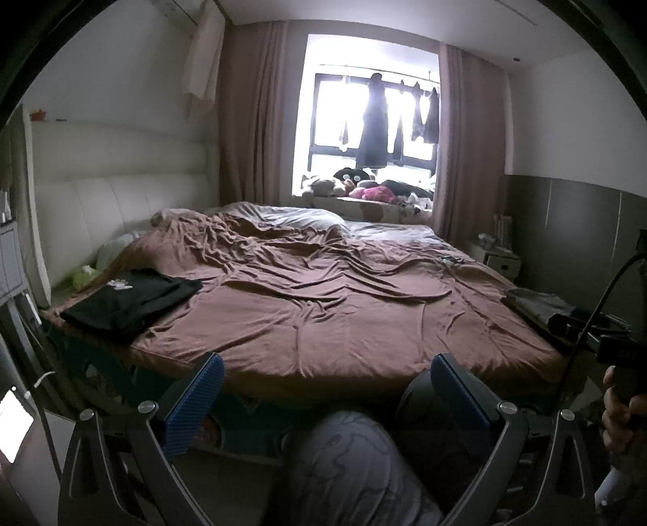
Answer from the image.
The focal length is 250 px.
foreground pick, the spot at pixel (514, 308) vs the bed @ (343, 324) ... bed @ (343, 324)
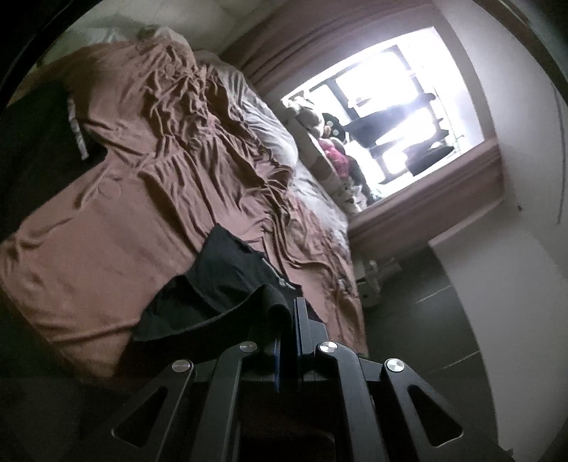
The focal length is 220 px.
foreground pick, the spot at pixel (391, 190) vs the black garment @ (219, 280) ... black garment @ (219, 280)
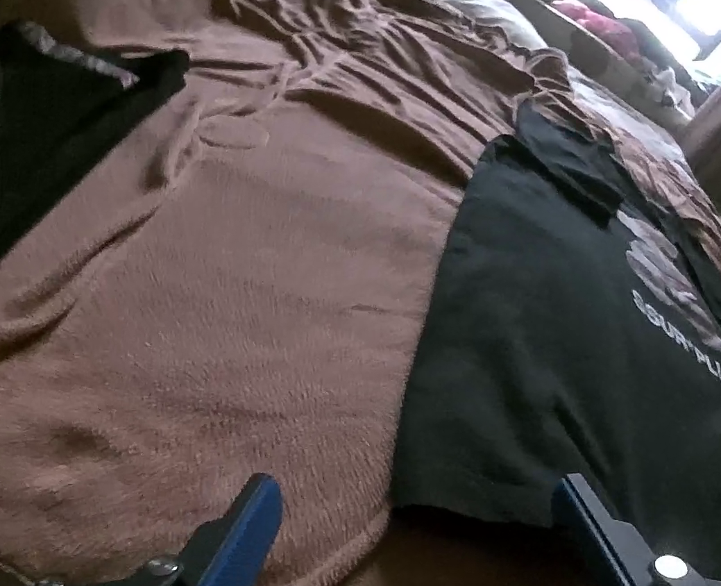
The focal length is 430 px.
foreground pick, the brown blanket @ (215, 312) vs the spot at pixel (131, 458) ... spot at pixel (131, 458)
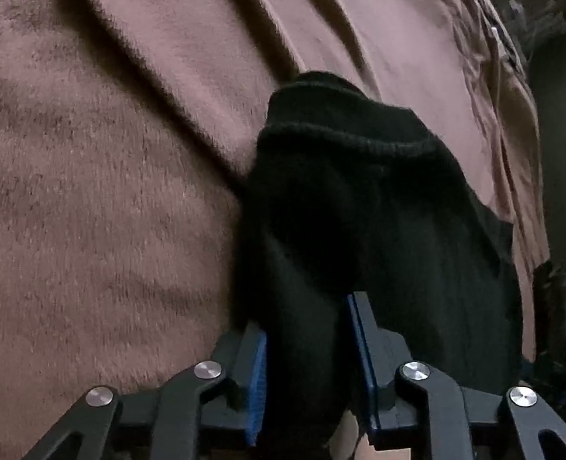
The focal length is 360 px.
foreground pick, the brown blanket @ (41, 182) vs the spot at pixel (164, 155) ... brown blanket @ (41, 182)
